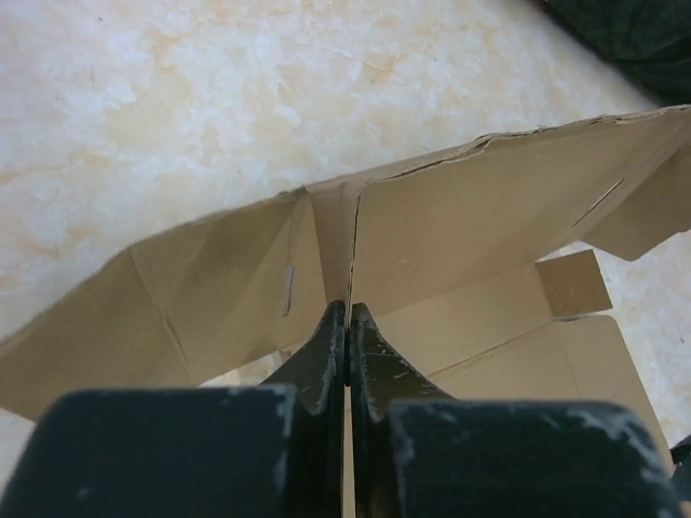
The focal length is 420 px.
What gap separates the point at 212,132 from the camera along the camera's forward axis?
1.104ft

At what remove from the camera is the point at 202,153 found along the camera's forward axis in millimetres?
329

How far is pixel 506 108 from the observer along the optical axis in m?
0.461

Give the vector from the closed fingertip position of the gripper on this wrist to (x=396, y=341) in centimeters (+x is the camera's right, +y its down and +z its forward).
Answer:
(3.7, 4.8, 19.7)

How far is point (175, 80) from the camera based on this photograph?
1.104 ft

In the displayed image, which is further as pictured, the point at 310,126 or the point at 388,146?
the point at 388,146

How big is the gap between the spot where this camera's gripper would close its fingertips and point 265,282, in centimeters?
11.0

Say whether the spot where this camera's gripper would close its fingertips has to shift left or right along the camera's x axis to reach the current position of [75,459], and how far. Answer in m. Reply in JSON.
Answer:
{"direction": "left", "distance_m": 0.021}

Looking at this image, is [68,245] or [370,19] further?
[370,19]

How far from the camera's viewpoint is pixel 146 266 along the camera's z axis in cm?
20.0

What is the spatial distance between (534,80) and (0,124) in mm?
512

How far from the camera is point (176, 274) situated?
210mm

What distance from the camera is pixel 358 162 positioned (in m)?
0.377

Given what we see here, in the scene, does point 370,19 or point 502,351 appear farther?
point 370,19

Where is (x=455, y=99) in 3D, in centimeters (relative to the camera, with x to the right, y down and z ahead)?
(10.8, -16.6, 43.7)

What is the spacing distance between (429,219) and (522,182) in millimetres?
61

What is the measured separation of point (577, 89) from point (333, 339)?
54.4 centimetres

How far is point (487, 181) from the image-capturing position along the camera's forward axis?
0.233 m

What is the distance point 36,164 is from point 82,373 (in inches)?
6.71

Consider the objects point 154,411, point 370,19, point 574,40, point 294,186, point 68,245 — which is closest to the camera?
point 154,411

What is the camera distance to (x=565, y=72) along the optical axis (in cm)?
51.2

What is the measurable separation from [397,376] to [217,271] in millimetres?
158

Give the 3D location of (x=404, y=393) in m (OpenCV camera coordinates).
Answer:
(0.004, 0.011, 0.035)

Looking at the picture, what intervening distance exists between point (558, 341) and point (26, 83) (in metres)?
0.484

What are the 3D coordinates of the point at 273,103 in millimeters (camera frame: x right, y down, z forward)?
(-67, -135, 362)

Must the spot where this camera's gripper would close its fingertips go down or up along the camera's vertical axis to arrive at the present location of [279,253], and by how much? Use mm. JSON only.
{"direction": "up", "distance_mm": 23}

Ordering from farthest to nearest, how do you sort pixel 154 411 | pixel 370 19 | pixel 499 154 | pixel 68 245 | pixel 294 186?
pixel 370 19
pixel 294 186
pixel 68 245
pixel 499 154
pixel 154 411
